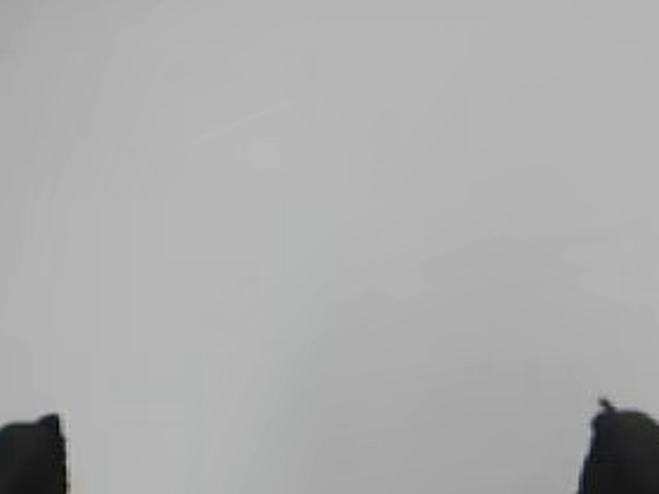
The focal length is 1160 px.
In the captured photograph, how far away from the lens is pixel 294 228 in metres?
0.405

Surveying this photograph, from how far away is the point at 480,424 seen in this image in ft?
1.208

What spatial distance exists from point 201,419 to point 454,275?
0.327 ft

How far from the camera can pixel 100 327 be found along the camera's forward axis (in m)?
0.382

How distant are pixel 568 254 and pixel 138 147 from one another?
158mm

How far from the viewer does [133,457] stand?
35.9 cm

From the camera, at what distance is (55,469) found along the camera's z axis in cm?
11.3

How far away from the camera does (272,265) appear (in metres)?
0.396

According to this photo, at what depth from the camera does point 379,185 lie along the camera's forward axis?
416 mm

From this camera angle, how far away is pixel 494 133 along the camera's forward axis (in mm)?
430

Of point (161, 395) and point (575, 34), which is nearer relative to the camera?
point (161, 395)

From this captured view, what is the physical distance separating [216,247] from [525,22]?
0.517 ft

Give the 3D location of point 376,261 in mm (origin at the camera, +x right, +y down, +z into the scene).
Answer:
(16, 5, 399)

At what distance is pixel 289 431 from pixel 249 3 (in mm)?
181

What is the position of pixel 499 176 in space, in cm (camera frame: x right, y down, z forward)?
(6.2, -2.6, 41.9)

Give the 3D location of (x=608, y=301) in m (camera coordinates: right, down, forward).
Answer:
(0.095, 0.019, 0.394)

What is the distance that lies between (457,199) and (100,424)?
14.7 centimetres

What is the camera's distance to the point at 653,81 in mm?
445

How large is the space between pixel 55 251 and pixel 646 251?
8.04 inches
